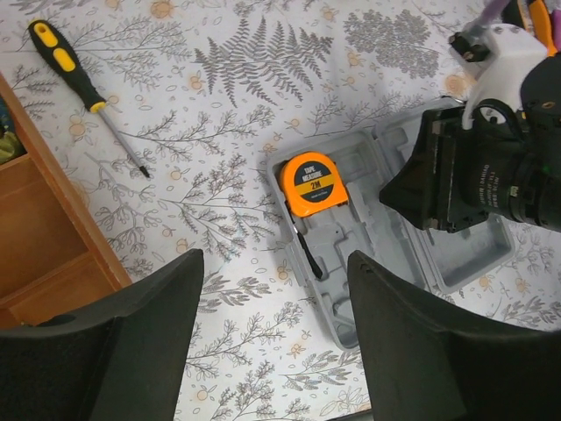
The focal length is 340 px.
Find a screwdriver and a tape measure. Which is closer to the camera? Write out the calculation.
Screwdriver: pixel (53, 47), depth ≈ 28.0 cm
Tape measure: pixel (310, 180), depth ≈ 32.5 cm
Compare the depths: 28.0 < 32.5
Answer: screwdriver
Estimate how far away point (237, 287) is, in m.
0.32
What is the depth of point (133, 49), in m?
0.32
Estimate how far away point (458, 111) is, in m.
0.26
